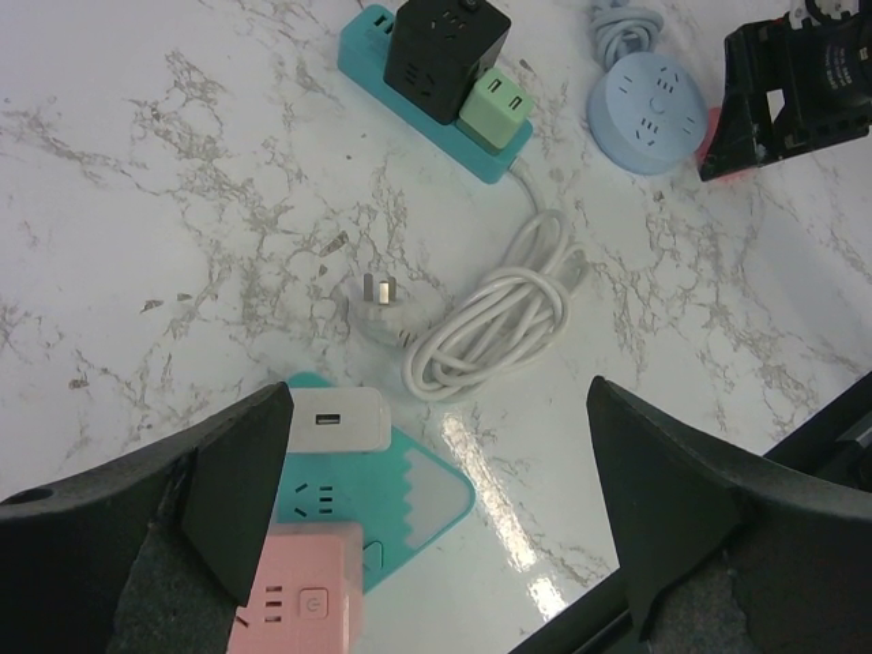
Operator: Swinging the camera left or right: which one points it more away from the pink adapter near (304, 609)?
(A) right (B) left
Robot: (A)
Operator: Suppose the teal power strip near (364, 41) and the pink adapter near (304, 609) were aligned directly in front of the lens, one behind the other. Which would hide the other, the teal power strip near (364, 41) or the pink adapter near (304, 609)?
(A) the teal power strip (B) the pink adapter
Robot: (B)
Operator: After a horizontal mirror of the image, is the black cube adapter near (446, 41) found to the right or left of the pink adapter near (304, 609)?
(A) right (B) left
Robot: (B)
